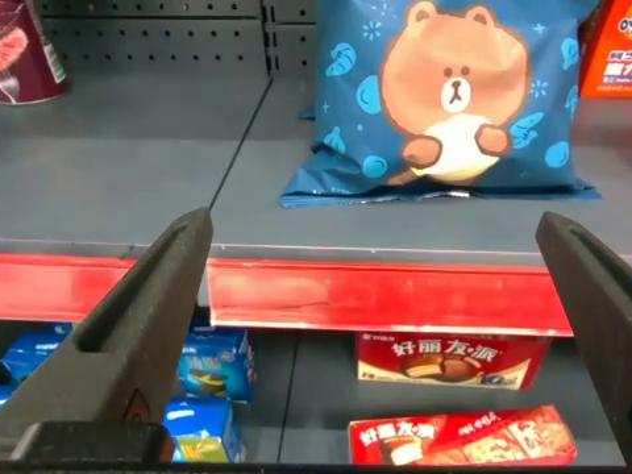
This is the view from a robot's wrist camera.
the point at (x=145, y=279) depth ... 10 cm
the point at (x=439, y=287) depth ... 23 cm
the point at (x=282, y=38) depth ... 47 cm
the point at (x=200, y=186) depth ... 31 cm
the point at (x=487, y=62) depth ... 23 cm
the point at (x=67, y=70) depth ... 50 cm
